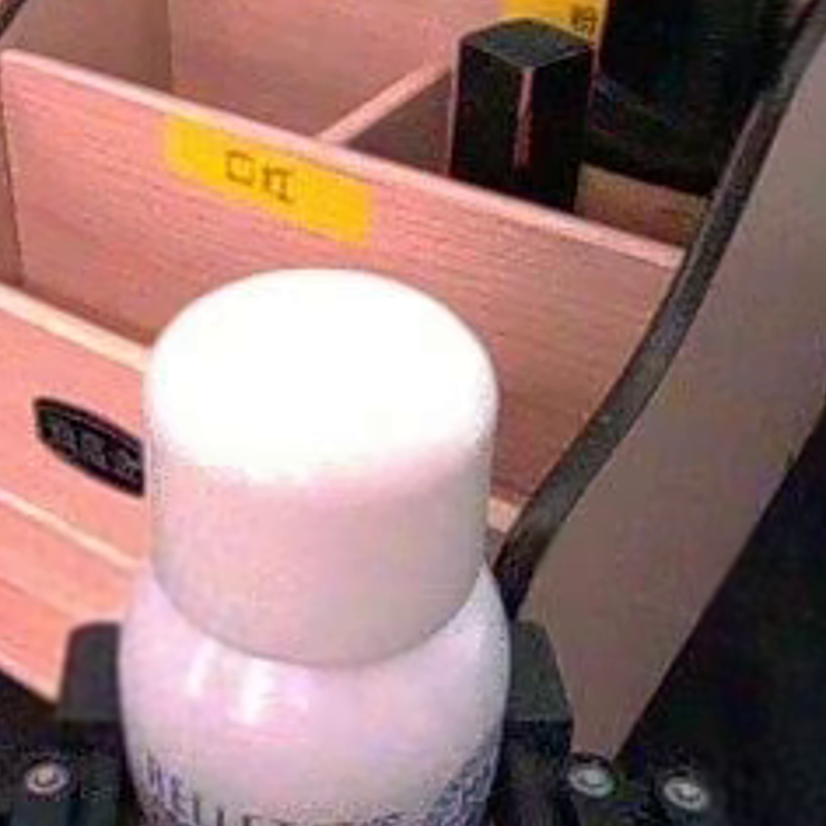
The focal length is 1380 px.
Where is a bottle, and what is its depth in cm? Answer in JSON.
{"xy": [316, 628], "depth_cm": 12.2}
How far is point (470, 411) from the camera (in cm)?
12.0
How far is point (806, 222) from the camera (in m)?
0.27
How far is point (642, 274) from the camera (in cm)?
22.8
